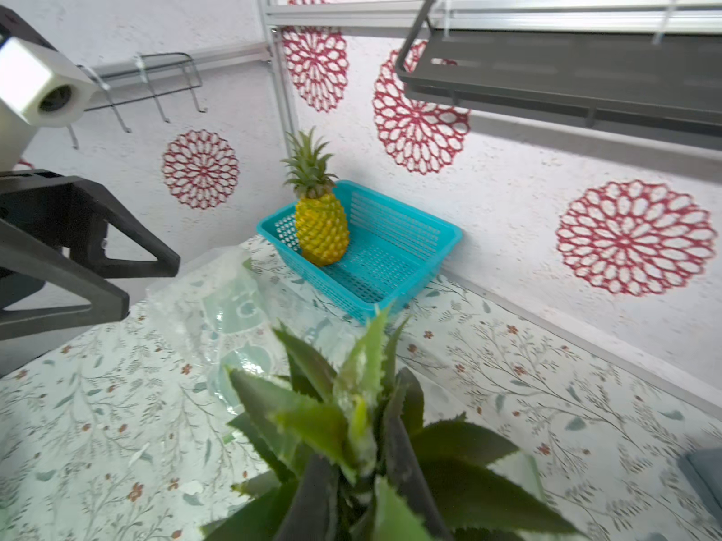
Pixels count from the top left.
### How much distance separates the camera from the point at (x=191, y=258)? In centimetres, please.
roughly 77.6 centimetres

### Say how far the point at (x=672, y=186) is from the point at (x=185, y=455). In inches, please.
roughly 28.0 inches

